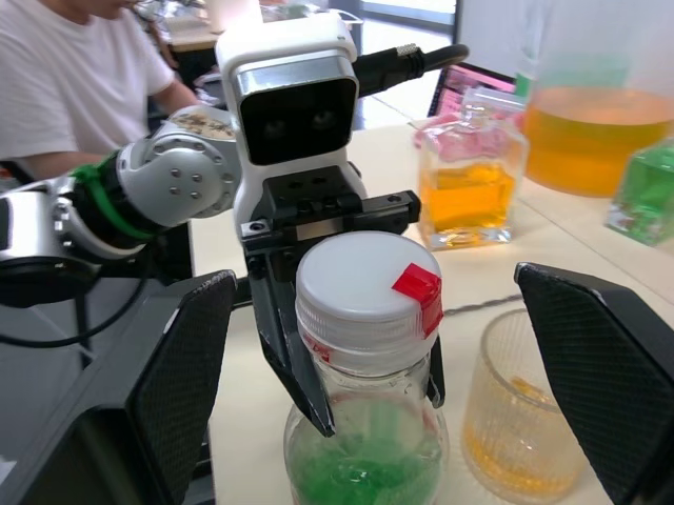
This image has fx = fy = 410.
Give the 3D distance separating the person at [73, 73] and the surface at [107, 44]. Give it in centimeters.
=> The distance is about 10.2 cm.
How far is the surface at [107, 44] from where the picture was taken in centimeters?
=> Around 87.4 cm.
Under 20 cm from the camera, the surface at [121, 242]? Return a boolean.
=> False
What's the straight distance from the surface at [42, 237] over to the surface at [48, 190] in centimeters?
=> roughly 3.3 cm
